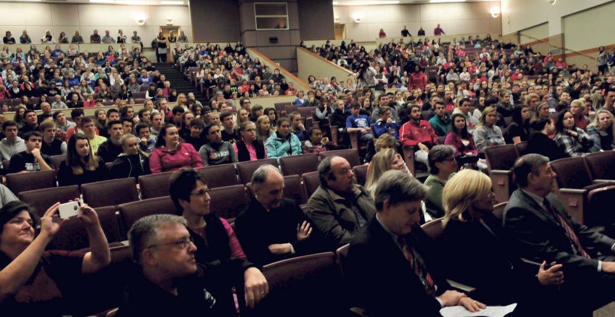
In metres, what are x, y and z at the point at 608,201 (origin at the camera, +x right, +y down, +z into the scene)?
(1.95, 0.28, 2.81)

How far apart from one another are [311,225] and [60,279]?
108cm

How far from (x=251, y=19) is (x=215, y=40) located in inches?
55.8

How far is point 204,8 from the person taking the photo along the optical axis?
13.8 m

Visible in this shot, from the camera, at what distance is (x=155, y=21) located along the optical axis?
15.2m

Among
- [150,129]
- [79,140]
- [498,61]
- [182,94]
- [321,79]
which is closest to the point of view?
[79,140]

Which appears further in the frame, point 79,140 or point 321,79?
point 321,79

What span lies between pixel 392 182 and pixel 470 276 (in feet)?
1.91

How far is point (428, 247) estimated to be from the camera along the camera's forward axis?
1727mm

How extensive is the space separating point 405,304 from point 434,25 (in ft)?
58.3

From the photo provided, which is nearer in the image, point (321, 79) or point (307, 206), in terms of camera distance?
point (307, 206)

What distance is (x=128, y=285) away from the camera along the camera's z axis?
1.31m

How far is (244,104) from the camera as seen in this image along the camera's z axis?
6.22m

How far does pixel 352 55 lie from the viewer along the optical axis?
42.4ft

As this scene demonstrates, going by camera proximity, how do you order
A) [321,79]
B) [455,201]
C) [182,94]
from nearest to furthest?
[455,201], [182,94], [321,79]

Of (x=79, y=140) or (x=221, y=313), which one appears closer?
(x=221, y=313)

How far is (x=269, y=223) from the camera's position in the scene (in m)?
2.06

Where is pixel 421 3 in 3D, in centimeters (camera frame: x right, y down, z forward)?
(453, -616, 1731)

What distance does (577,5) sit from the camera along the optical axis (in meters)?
13.0

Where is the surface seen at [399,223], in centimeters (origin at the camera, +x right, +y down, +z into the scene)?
(33, 23, 154)

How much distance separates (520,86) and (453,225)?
704cm

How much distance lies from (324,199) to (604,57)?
12.7m

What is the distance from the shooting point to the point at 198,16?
13.8 metres
